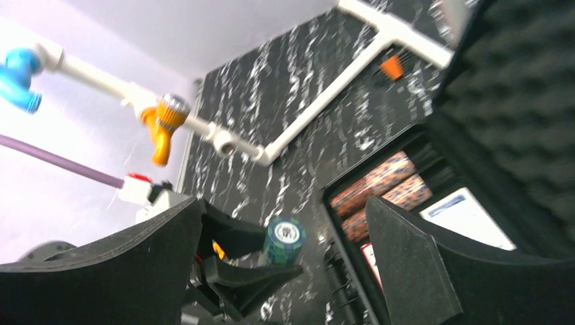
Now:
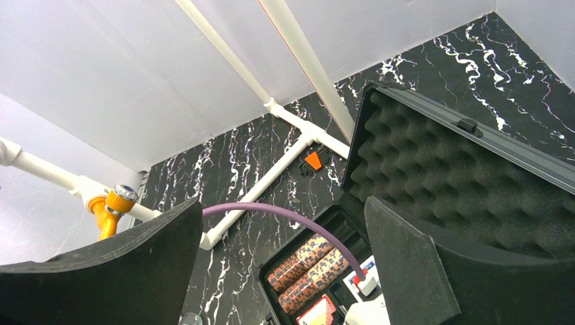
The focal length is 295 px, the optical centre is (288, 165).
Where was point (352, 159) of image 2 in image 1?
[454, 64]
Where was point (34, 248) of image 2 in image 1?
[108, 154]
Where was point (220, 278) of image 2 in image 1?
[278, 195]
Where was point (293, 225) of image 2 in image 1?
[361, 145]
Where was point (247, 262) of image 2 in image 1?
[308, 181]
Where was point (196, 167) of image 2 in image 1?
[252, 75]
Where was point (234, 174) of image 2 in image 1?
[294, 83]
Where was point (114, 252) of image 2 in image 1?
on the gripper
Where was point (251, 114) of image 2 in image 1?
[315, 9]
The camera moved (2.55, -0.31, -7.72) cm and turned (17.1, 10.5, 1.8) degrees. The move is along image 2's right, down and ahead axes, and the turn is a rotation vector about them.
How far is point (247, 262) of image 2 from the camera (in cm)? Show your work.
Same point in image 1: (308, 181)
Lens distortion: small
With the camera's turn undone = (308, 181) rotated by (-17.1, -10.5, -1.8) degrees = (255, 274)
Shift in y = 274 − 262 = 12 px
Pixels from centre = 274 − 165 = 109 px
Depth = (focal length × move down − pixels from centre × move ahead) / shift = (295 × (-0.31) − 109 × (-7.72)) / 12 = (-91.45 − (-841.48)) / 12 = 750.03 / 12 = 62.5 cm
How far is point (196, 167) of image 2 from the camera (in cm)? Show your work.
Same point in image 1: (252, 75)
Lens distortion: small
With the camera's turn undone = (252, 75) rotated by (-17.1, -10.5, -1.8) degrees = (196, 166)
Shift in y = 166 − 167 = -1 px, too small to triangulate
Estimated depth ≈ 91.1 cm
